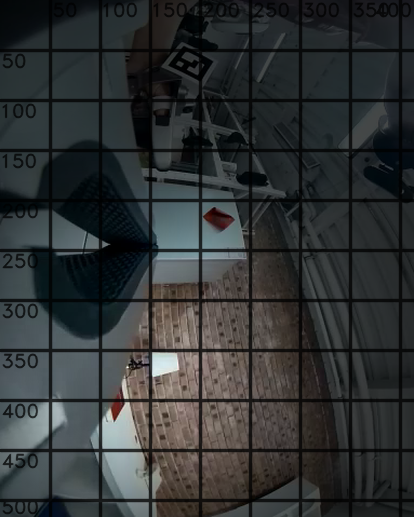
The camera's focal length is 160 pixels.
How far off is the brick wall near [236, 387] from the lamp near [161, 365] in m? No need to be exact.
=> About 0.6 metres
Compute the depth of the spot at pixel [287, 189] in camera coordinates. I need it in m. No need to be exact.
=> About 1.9 metres
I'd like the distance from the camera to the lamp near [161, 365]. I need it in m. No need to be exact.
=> About 0.9 metres
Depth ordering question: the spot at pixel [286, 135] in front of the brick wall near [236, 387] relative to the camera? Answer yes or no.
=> No
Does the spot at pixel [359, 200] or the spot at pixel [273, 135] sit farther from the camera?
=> The spot at pixel [273, 135]
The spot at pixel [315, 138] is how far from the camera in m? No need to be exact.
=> About 1.6 metres
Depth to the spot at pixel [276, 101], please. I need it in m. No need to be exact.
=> About 2.3 metres
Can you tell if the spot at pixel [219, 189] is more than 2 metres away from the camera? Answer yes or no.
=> No
